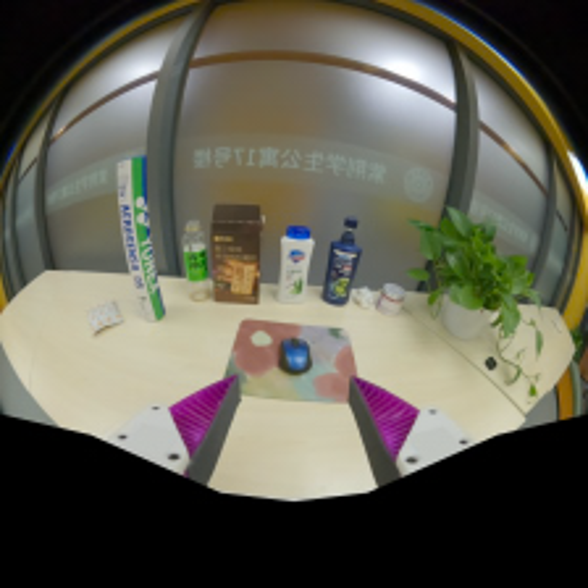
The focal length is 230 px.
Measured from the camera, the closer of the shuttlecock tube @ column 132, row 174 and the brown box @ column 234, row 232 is the shuttlecock tube.
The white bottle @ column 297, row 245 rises 200 millimeters from the work surface.
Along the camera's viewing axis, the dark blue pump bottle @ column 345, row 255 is 547 millimeters out.
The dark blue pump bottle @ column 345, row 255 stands 179 millimeters high.
